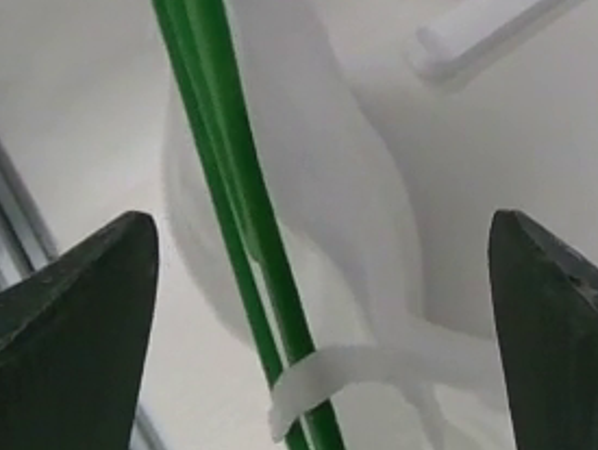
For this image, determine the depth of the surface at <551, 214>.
19.4 in
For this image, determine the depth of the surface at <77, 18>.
23.8 in
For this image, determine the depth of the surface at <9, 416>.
3.4 in
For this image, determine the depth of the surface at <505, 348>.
5.5 in
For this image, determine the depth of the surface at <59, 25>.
23.9 in
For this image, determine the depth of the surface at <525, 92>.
20.3 in
